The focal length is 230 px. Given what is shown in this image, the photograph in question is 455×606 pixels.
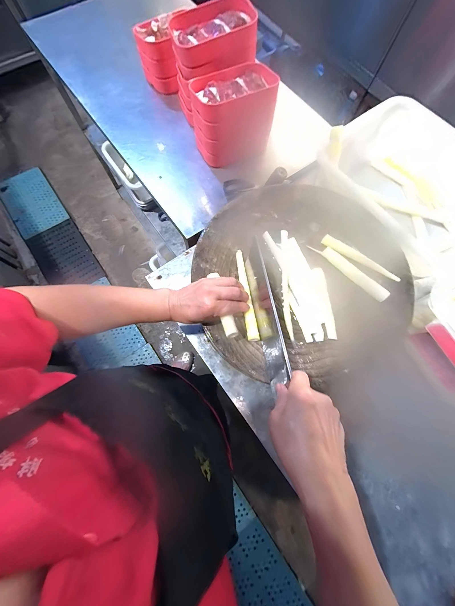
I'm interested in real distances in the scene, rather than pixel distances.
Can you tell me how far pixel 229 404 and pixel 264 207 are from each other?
3.338 feet

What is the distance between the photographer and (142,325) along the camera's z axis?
1.291 metres

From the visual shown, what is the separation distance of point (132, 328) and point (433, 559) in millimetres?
1294

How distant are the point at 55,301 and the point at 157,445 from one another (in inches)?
8.90

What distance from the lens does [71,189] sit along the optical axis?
156.2 centimetres

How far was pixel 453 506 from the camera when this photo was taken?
1.414ft

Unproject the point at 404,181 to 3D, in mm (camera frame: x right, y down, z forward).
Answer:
(462, -319, 594)

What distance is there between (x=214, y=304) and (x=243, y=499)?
118.4cm

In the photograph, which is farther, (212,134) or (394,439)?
(212,134)

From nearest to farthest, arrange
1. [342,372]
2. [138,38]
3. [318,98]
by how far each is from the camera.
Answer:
[342,372] → [138,38] → [318,98]

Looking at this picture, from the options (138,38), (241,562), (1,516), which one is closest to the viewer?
(1,516)

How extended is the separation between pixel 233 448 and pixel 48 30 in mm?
1795

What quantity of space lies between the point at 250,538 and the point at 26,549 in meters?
1.326

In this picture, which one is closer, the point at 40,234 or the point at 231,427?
the point at 231,427

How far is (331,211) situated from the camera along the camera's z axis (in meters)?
0.461

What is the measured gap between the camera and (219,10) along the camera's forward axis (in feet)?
1.692

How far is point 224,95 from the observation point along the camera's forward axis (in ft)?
1.655

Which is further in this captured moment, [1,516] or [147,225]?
[147,225]

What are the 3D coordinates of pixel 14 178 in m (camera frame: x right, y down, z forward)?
(-1.403, -0.819, 1.497)

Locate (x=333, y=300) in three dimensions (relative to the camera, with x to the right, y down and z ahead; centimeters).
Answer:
(19.6, -0.6, 41.9)

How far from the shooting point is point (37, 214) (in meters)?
1.449

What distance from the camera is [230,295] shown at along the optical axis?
346 millimetres

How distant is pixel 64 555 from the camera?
5.17 inches
